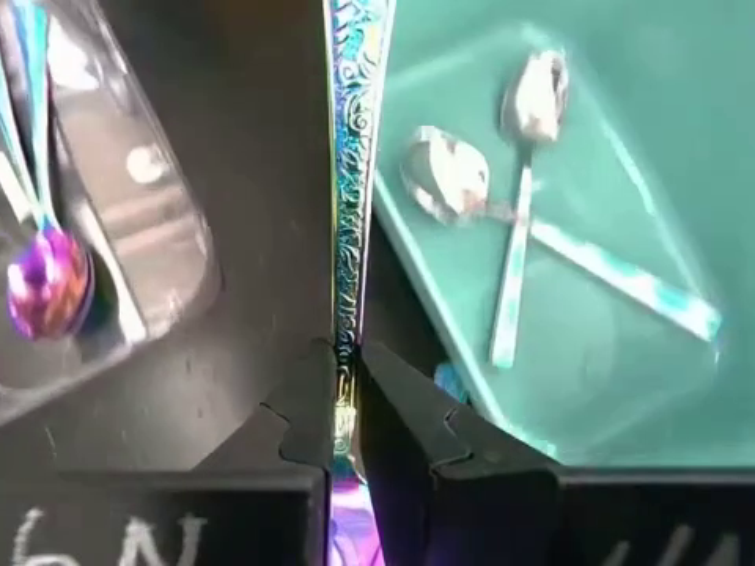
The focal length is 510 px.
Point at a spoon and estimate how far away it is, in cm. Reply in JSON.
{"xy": [442, 170], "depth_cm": 27.6}
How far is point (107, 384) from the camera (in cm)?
28.5
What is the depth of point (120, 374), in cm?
28.5
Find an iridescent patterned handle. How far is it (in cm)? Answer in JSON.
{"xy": [670, 301], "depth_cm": 28.1}
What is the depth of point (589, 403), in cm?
27.9
